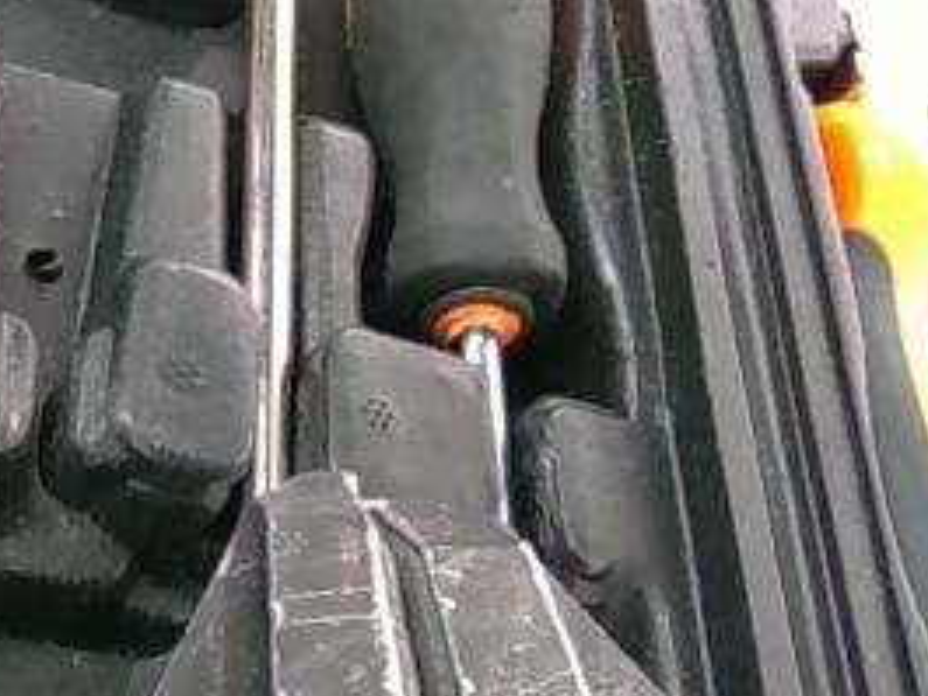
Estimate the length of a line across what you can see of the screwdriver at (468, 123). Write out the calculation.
Real size ~ 1.8 cm
Edges: (374, 128), (538, 120)
Size in pixels = sqrt((538 - 374)**2 + (128 - 120)**2) = 164 px
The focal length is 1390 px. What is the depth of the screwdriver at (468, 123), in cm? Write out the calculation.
Distance = focal length * real size / size in pixels = 1390 * 1.8 / 164 = 15.3 cm
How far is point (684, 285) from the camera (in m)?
0.14
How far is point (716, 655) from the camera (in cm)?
12.6
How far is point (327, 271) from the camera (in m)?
0.14
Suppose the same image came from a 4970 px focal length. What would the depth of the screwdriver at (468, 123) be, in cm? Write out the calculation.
Distance = focal length * real size / size in pixels = 4970 * 1.8 / 164 = 54.5 cm
